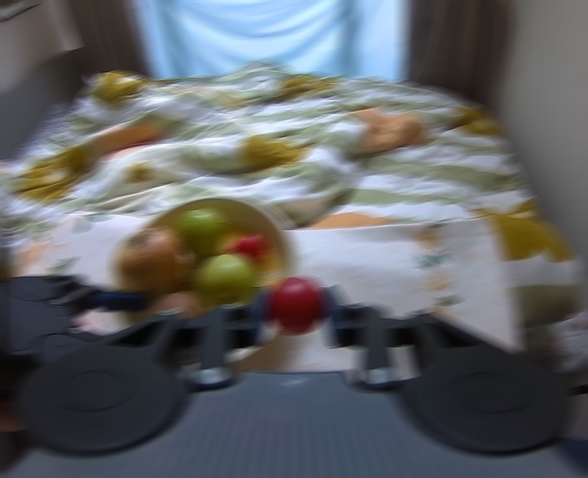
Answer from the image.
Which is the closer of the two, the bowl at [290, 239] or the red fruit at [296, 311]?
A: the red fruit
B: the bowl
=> A
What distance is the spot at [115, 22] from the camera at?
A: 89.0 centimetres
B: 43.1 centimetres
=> A
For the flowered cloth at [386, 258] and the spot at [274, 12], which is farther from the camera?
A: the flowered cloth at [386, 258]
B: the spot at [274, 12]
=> B
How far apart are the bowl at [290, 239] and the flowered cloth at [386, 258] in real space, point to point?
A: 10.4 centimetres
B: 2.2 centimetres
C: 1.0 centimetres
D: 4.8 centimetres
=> A
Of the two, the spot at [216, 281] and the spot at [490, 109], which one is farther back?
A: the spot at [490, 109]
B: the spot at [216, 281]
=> A
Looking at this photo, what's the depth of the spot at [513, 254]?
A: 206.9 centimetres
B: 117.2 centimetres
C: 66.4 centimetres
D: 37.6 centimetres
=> D
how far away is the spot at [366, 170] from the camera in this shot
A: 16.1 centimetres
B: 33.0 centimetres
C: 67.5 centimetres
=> C
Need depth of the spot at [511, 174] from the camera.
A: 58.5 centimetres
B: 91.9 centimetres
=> A
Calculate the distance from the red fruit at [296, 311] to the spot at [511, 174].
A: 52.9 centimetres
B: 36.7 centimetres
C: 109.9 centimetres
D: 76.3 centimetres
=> D
